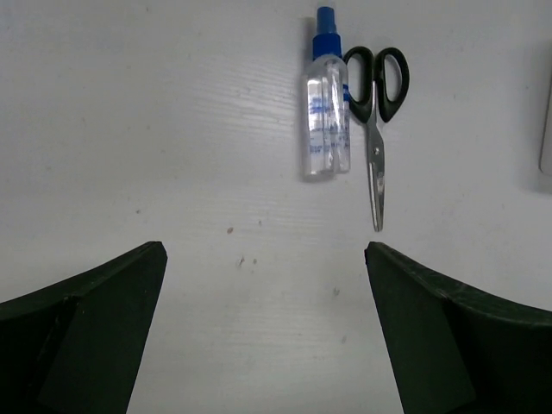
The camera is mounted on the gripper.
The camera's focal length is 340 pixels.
If the gripper shifted slightly left, as seen from its camera, would its distance to the bottle near (326, 75) become larger or smaller?

Larger.

To make the centring error on the scissors worse, should the camera be rotated right or left?

Left.

In a left-right flipped copy of this image, is the gripper to the right or left of the scissors?

Right.

